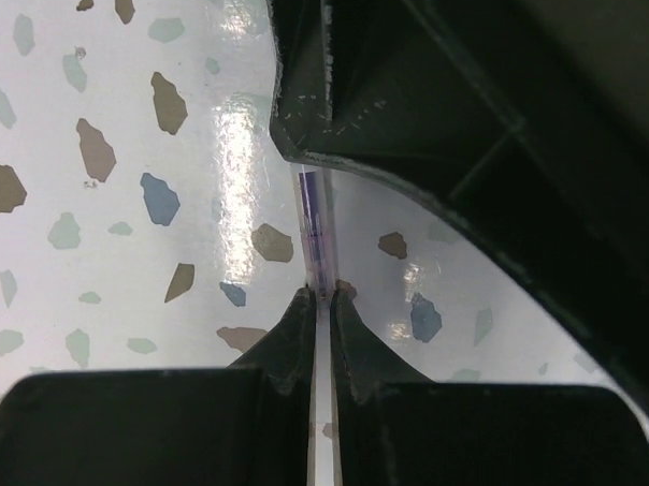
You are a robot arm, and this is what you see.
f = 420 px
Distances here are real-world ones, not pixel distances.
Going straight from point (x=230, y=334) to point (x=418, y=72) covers 12cm.
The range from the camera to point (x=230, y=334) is 16cm.
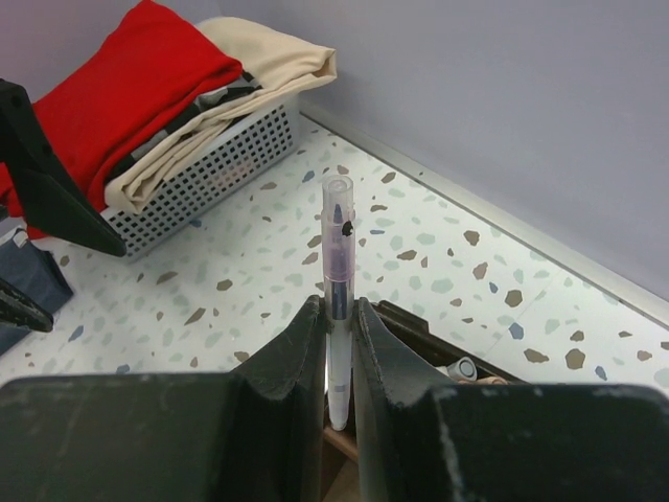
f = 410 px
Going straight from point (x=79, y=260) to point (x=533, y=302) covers 54cm.
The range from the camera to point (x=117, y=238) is 29cm.
